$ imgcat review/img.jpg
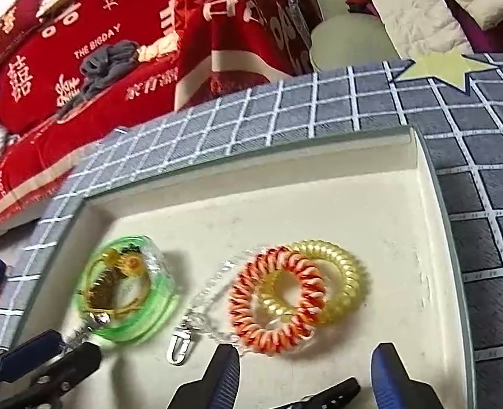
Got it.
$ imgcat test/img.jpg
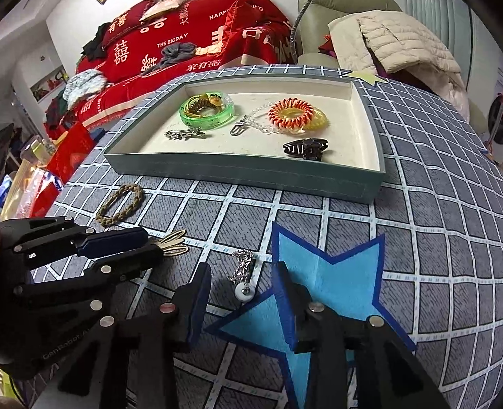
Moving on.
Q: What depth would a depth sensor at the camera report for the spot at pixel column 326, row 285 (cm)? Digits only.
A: 11.7
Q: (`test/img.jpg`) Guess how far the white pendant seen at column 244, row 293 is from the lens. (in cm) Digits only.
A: 11.9
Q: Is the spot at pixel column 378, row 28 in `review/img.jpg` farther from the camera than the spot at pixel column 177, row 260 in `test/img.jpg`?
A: yes
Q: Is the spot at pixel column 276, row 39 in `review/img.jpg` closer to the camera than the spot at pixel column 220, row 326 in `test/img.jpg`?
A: no
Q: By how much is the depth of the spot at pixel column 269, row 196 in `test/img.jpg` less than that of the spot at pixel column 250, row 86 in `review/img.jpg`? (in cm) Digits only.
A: 70.7
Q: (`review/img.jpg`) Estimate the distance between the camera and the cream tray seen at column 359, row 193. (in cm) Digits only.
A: 22.3
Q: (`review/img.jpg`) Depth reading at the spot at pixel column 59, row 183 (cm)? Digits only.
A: 128.0
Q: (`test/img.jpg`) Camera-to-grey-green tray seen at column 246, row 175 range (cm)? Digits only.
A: 16.7
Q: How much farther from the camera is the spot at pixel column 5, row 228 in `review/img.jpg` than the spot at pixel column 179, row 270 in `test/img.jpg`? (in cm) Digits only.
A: 143.0
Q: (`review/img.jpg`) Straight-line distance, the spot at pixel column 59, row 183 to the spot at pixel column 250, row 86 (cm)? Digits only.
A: 88.8
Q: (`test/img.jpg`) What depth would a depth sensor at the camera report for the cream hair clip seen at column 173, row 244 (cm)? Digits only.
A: 15.0
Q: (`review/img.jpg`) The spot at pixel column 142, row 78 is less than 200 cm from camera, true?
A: yes
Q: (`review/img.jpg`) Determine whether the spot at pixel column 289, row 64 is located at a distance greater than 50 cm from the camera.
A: yes
